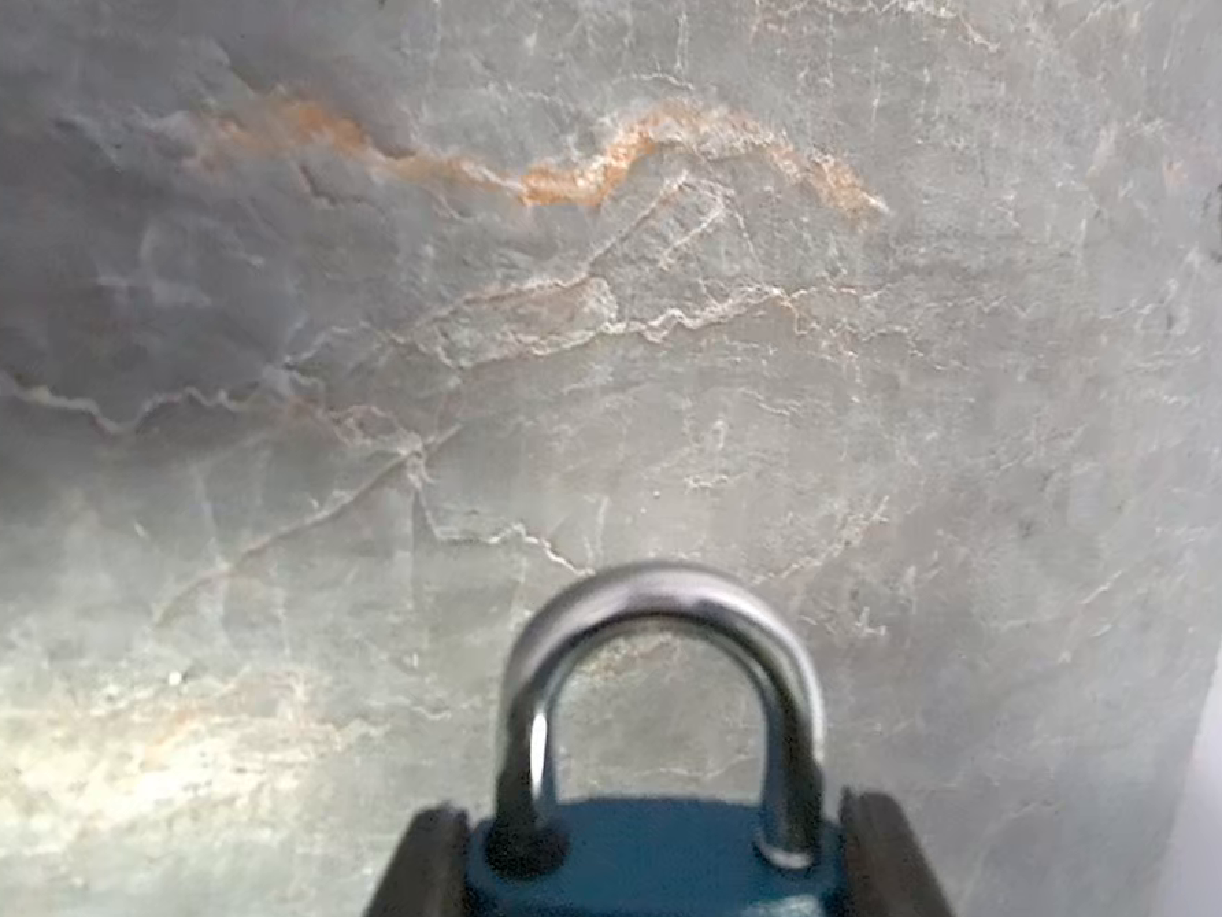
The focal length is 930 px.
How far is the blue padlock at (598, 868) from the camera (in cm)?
8.2
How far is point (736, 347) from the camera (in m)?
0.217
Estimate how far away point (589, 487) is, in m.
0.193
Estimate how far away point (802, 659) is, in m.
0.090
